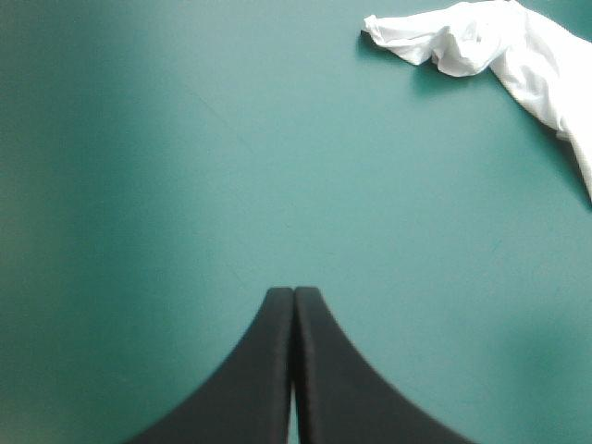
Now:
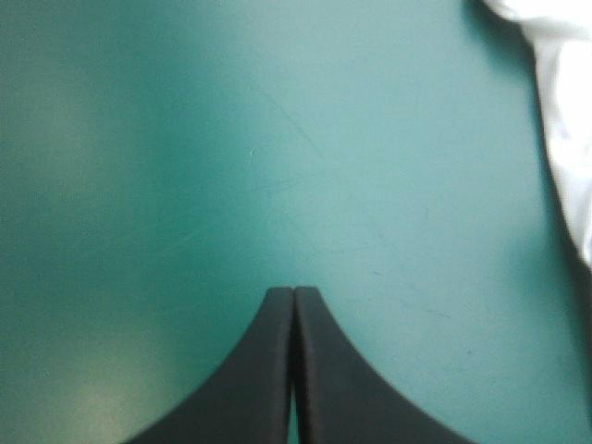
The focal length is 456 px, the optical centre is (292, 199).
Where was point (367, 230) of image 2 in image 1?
[284, 200]
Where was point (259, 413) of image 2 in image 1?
on the gripper
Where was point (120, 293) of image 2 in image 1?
[110, 230]
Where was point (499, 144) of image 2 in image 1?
[366, 156]
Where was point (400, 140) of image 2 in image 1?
[307, 149]
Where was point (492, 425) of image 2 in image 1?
[361, 318]
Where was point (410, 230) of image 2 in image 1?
[311, 202]
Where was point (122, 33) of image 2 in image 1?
[125, 72]
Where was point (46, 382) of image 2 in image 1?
[48, 286]
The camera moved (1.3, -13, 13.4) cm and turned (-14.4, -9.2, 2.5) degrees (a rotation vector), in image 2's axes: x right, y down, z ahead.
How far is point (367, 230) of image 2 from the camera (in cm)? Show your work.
In image 1: (284, 200)
Lens distortion: small
Corrected for the turn = (284, 200) rotated by (14.4, 9.2, -2.5) degrees = (356, 81)
Shift in y = 81 − 230 = -149 px
Pixels from centre = 81 − 199 = -118 px
Depth = (focal length × move down − pixels from centre × move ahead) ÷ shift = (456 × (-13) − (-118) × 13.4) ÷ (-149) = (-5928 − (-1581.2)) ÷ (-149) = -4346.8 ÷ (-149) = 29.2 cm
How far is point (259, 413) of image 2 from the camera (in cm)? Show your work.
In image 1: it moves with the camera, so can't triangulate
Depth by eye ≈ 6.5 cm
